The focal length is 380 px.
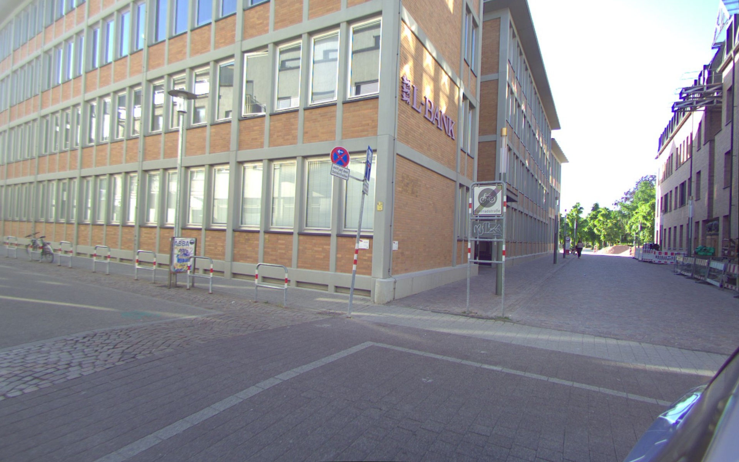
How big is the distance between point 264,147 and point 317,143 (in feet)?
6.33

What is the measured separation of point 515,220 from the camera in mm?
23828

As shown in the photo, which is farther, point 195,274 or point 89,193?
point 89,193

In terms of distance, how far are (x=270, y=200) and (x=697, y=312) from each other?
35.4 feet

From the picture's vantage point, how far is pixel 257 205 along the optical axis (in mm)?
11104

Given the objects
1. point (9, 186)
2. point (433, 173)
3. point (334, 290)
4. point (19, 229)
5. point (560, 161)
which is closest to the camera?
point (334, 290)

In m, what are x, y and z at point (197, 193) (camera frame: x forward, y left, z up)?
(12.62, 5.52, 1.05)

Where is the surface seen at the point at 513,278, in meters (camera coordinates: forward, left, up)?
(14.56, -5.68, -1.90)

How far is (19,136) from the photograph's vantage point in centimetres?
2178

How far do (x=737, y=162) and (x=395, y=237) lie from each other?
2408 cm

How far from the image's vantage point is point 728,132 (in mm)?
23906

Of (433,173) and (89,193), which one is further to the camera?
(89,193)

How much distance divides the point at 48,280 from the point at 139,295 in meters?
3.51

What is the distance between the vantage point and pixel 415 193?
10.4 m

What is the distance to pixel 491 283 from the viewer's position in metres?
12.7

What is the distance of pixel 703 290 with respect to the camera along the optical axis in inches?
503

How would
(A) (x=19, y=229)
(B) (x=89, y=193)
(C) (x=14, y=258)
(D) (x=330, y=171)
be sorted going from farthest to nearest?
(A) (x=19, y=229) > (B) (x=89, y=193) > (C) (x=14, y=258) > (D) (x=330, y=171)

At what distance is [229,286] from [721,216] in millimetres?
32864

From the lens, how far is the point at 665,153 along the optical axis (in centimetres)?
4591

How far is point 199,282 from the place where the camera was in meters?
10.6

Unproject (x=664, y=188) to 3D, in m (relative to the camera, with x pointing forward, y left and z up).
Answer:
(45.71, -35.92, 4.38)

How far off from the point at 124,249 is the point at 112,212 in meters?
1.84

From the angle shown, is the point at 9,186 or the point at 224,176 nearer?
the point at 224,176
